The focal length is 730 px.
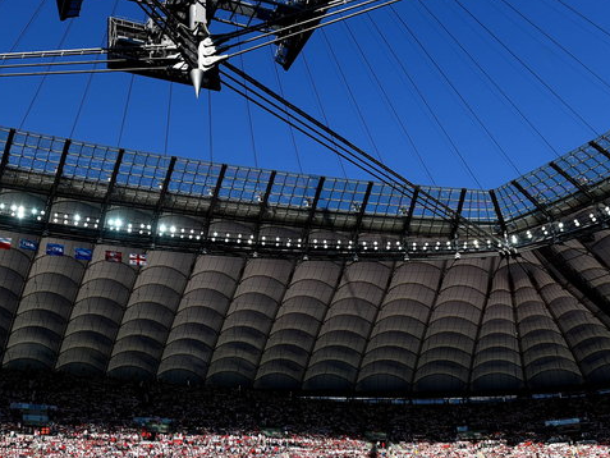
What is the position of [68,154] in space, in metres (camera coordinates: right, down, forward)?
(-17.23, -5.46, 51.95)

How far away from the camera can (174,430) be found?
60.3 metres

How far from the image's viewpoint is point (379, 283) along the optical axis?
62.6 metres

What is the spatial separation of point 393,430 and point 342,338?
35.6 feet

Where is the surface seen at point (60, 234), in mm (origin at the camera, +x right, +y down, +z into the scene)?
(-18474, 423, 53696)

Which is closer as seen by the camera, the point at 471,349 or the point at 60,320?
the point at 60,320

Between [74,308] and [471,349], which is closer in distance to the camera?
[74,308]

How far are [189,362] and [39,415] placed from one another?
13.4m

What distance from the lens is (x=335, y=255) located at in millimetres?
58894

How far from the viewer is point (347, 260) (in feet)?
196

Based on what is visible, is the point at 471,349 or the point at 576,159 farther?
the point at 471,349

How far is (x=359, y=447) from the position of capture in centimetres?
6416

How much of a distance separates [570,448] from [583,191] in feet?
75.9

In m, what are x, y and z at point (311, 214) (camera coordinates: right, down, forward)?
(0.46, -1.15, 58.47)

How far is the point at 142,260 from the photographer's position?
5593 cm

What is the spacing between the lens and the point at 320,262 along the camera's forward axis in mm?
60610

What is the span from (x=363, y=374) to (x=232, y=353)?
1329 centimetres

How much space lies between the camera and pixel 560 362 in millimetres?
69998

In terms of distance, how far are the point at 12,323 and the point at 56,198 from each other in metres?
11.1

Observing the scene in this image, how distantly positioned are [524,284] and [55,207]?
1555 inches

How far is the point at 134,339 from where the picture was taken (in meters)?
59.8
